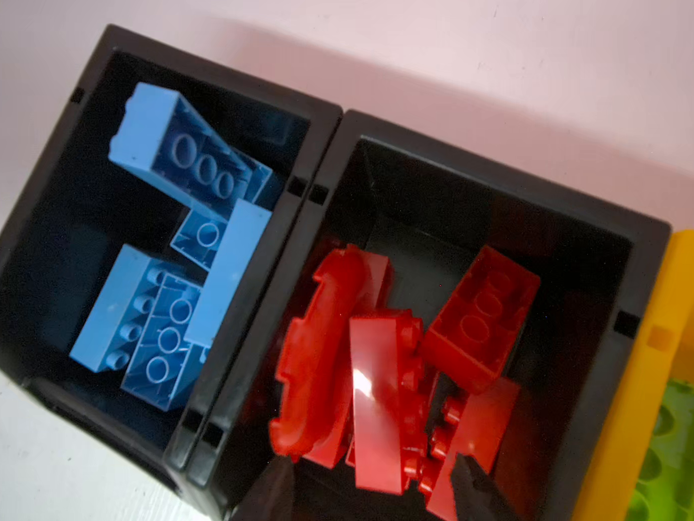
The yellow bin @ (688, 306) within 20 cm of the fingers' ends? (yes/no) yes
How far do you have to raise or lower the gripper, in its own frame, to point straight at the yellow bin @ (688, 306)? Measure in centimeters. It's 3.4 cm up in the gripper's frame.
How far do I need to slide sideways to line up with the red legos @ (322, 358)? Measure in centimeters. Something like 2.2 cm to the left.
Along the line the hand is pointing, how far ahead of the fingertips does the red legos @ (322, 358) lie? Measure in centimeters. I'd say 4.6 cm.
